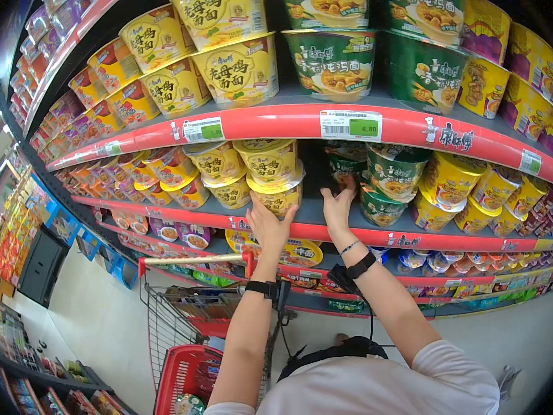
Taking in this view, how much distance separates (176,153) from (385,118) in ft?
1.45

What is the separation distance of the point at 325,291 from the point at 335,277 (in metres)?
0.56

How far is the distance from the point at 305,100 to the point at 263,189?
0.23 meters

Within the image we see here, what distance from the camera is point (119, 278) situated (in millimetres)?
1394

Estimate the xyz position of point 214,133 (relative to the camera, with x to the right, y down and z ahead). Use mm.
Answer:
(-100, -119, 317)

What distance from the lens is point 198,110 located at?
0.33m

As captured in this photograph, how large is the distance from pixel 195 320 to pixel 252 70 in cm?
90.1

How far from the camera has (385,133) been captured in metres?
0.25

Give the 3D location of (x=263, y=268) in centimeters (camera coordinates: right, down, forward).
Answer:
(-2.7, 12.3, 42.1)

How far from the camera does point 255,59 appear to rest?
23.3cm

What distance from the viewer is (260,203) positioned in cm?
49.7

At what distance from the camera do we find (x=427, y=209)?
37.2 centimetres

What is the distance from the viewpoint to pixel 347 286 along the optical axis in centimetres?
39.5

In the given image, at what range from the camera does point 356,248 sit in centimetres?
37.7

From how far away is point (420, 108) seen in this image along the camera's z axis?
0.21m

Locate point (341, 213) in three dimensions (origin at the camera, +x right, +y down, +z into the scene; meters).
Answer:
(0.132, 0.012, 0.415)
